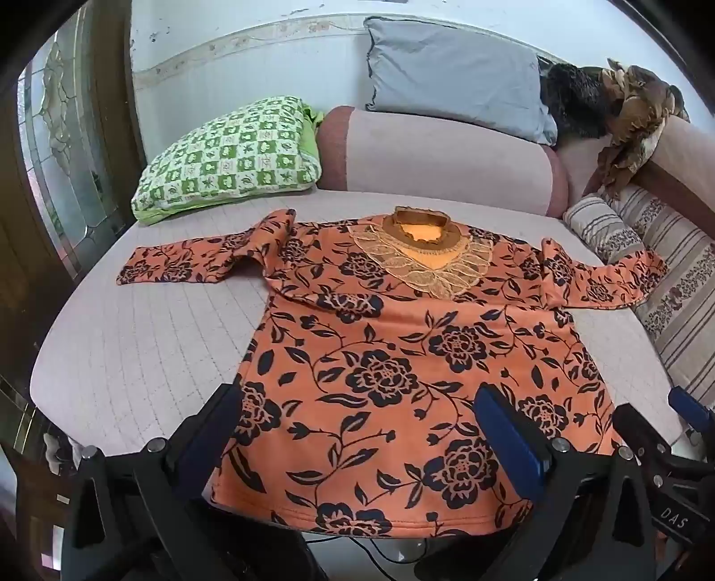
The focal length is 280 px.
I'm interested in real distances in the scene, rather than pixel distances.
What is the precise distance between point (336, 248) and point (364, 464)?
32.9 centimetres

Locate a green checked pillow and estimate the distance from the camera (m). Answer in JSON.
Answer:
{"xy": [228, 157], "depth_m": 0.502}

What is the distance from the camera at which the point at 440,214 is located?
489 millimetres

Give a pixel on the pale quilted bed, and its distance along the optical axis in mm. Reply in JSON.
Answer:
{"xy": [134, 349], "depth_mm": 281}

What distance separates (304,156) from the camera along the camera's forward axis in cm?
58.4

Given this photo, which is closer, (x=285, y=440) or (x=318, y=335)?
(x=285, y=440)

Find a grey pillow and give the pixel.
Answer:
(452, 76)

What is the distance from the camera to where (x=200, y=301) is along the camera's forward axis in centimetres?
34.8

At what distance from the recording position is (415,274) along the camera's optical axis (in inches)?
15.91

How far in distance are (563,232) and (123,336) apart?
975 mm

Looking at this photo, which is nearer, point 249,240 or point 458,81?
point 249,240

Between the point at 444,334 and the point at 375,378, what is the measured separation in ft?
0.346

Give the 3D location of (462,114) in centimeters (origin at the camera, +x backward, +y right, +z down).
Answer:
(-62.3, 31.1, -56.5)

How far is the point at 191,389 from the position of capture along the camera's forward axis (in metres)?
0.253

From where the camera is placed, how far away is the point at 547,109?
0.581m

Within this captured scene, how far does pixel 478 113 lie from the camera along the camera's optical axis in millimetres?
615

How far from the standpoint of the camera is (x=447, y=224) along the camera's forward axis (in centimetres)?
48.0

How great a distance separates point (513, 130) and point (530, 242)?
429 millimetres

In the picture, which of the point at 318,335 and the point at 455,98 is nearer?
the point at 318,335

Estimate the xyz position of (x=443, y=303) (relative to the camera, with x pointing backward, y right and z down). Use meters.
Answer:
(-0.324, 0.106, -0.003)

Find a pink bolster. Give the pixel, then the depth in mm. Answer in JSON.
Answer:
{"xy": [438, 161], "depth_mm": 629}
